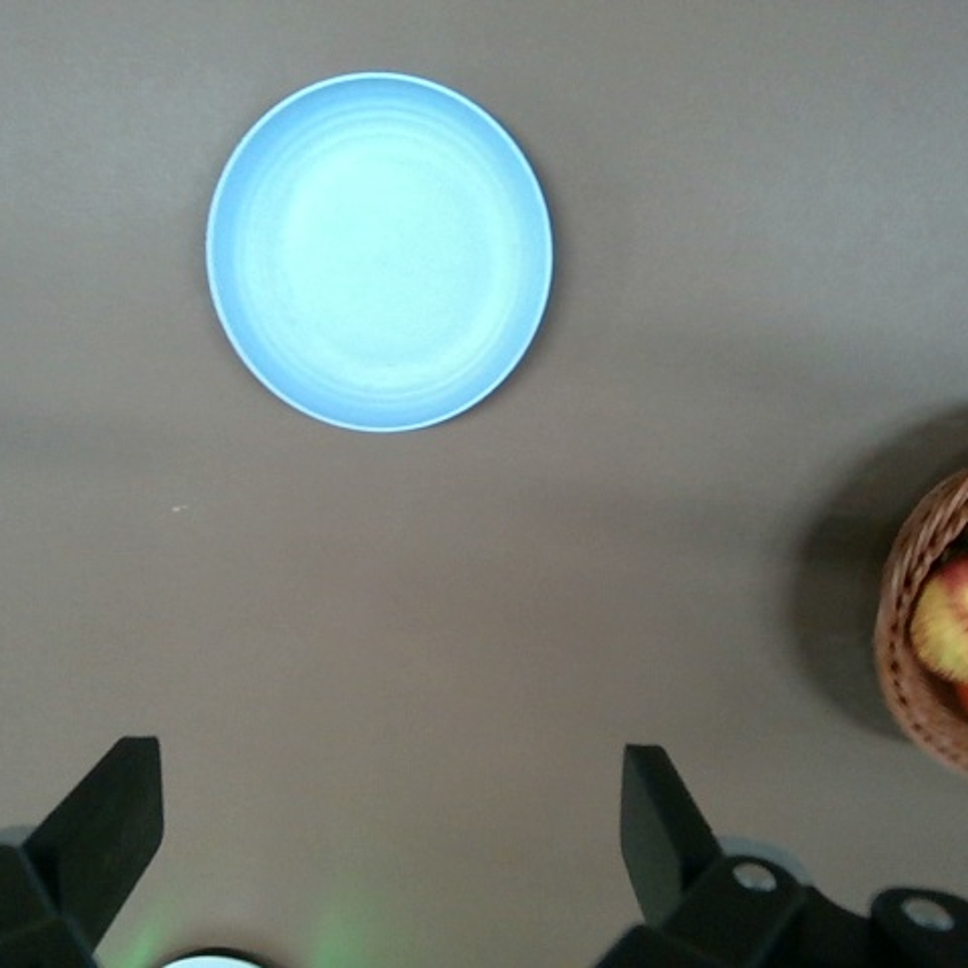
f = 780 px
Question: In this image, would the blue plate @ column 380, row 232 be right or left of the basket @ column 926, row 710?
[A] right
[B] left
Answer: B

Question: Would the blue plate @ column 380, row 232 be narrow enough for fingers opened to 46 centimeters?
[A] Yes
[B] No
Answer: A

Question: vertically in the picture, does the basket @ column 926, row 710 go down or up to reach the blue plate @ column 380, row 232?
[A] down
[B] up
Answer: B

